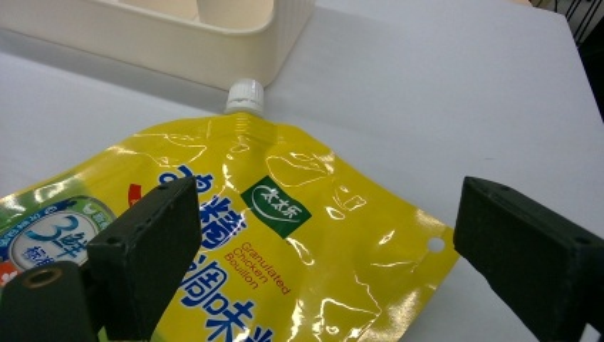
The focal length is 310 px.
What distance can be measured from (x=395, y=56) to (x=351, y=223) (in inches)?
5.85

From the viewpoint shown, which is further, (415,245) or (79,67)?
(79,67)

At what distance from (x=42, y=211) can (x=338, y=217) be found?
0.12m

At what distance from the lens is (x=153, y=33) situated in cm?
16.3

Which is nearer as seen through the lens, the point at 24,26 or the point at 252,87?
the point at 252,87

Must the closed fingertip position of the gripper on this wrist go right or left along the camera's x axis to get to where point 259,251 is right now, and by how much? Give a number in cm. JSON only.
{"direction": "left", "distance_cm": 2.7}

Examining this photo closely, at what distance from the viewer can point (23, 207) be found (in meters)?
0.12

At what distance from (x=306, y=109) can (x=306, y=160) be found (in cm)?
4.6

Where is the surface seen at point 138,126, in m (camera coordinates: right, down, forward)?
(-0.094, -0.026, 0.178)

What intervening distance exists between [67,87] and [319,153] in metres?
0.16

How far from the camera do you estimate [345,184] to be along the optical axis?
0.512 ft

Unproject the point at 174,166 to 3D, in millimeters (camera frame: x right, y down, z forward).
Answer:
(-62, -2, 152)

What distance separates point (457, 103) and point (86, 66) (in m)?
0.25

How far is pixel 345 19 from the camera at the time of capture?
0.836 feet

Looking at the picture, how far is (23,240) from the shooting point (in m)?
0.11

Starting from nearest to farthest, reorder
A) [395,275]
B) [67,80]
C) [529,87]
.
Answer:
1. [395,275]
2. [67,80]
3. [529,87]

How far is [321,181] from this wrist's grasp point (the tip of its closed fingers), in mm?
44

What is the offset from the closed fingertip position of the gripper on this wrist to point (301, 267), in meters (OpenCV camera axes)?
(-0.009, 0.035, 0.020)

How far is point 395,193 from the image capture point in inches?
6.53

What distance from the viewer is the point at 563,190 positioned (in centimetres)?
17.5

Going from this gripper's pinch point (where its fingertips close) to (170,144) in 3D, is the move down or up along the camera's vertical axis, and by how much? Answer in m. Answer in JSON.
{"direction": "up", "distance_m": 0.020}

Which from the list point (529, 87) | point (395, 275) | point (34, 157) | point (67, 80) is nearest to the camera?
point (395, 275)

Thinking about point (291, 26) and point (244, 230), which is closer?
point (244, 230)

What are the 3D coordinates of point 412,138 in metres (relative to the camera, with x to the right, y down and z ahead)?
(0.067, -0.019, 0.188)

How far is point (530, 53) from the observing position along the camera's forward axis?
9.77 inches

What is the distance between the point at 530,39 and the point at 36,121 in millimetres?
365

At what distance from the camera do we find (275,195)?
0.491 ft
